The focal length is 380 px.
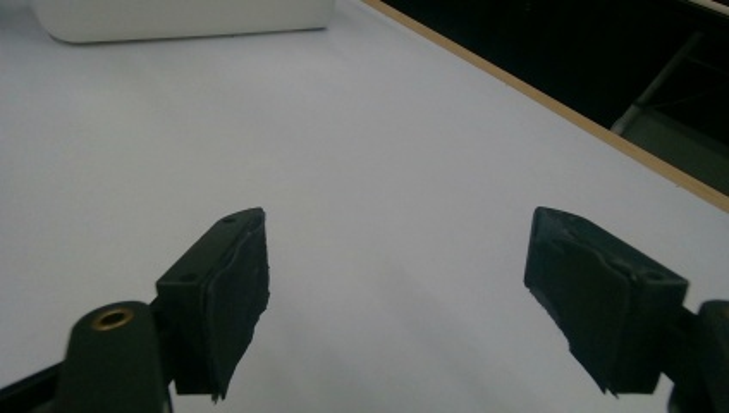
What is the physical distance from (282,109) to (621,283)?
10.35 inches

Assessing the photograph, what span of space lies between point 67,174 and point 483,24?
1530 millimetres

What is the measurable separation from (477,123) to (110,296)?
0.309 m

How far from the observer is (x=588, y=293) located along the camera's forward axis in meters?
0.076

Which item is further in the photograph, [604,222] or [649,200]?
[649,200]

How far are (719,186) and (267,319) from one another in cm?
174.9

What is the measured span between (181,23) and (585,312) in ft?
1.193

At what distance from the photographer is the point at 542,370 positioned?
0.180 metres

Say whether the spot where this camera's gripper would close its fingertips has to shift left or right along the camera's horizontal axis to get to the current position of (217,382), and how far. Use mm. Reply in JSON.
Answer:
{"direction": "left", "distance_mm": 35}

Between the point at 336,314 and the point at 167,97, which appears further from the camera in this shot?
the point at 167,97

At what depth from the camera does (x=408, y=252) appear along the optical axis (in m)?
0.214

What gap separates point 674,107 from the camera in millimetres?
1512

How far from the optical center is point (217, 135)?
0.815 ft

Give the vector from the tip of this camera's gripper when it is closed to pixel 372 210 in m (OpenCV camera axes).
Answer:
(-0.004, -0.004, 0.119)

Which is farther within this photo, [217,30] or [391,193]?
[217,30]

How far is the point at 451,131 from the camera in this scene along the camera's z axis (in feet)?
1.069

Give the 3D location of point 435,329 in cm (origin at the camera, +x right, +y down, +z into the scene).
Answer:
(3.5, 6.0, 18.3)

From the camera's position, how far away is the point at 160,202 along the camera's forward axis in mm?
198

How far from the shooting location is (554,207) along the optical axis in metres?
0.281

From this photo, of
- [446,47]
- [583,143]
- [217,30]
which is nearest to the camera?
[217,30]

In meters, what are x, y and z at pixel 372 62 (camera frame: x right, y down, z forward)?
(0.009, -0.150, 0.391)

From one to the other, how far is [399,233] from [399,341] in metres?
0.069

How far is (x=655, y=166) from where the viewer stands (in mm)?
416

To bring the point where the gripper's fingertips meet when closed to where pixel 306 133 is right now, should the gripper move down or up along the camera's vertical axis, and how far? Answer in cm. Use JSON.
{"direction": "up", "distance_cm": 6.0}

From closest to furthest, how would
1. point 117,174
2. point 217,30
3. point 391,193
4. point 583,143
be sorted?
point 117,174, point 391,193, point 217,30, point 583,143

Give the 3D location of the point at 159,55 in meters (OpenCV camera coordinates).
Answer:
(-0.166, -0.122, 0.302)

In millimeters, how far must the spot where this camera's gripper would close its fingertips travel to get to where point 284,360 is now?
83
